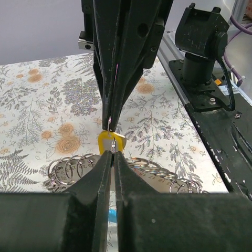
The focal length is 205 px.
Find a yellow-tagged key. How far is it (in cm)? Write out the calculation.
Pixel: (107, 141)
Endpoints: (98, 143), (125, 139)
Apparent size = sqrt((125 - 98)**2 + (143 - 139)**2) = 27 px
Real size ~ 2.4 cm
Depth = focal length * real size / apparent size = 205 * 2.4 / 27 = 18.2 cm
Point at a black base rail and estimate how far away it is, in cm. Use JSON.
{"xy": [221, 131], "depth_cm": 35.8}
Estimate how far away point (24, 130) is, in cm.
41.1
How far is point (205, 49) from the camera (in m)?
0.367
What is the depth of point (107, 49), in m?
0.151
